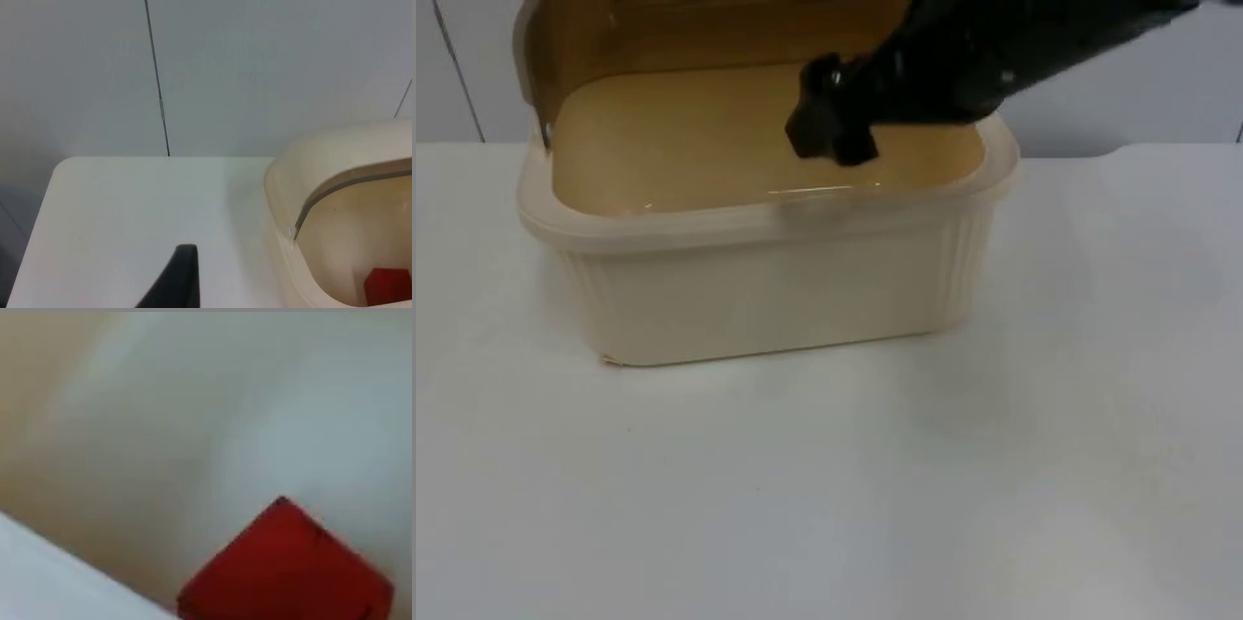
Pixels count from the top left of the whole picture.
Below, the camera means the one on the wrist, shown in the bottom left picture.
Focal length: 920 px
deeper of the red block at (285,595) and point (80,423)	point (80,423)
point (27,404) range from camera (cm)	36.3
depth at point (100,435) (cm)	37.0
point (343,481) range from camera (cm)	35.6
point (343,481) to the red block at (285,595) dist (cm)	9.0
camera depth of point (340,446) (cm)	36.4
